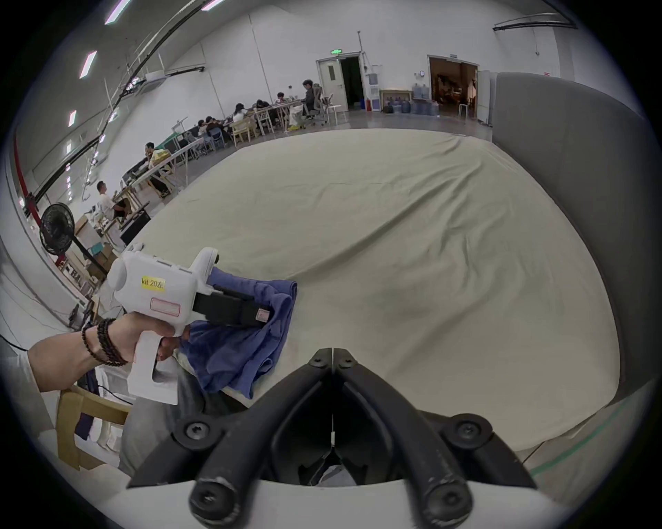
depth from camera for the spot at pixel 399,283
about 31.0 centimeters
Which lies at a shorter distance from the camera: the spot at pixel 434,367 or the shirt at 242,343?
the spot at pixel 434,367
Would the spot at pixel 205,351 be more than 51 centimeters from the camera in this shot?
no
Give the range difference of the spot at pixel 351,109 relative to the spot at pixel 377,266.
about 511.0 centimeters
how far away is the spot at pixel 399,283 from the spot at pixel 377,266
about 5.2 centimeters
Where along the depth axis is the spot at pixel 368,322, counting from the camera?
about 27.8 centimeters
